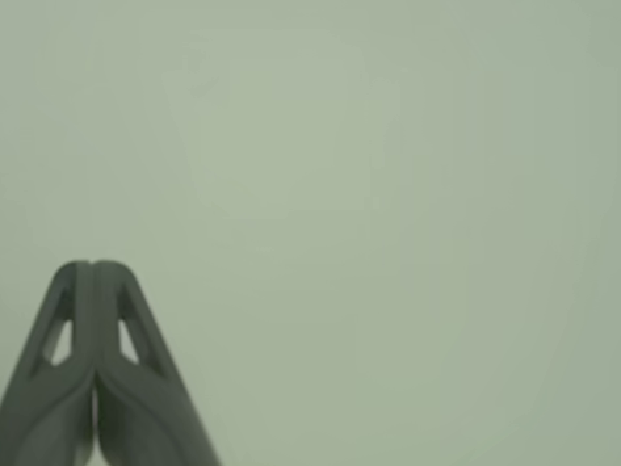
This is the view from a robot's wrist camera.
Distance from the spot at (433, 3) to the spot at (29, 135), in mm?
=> 342 mm.
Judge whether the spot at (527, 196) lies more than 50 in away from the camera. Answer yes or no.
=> No.
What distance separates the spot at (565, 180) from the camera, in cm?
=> 62.8 cm.
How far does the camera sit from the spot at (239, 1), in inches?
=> 19.4 in.
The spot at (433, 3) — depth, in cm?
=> 51.9 cm.
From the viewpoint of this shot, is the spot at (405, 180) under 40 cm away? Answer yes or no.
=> No.
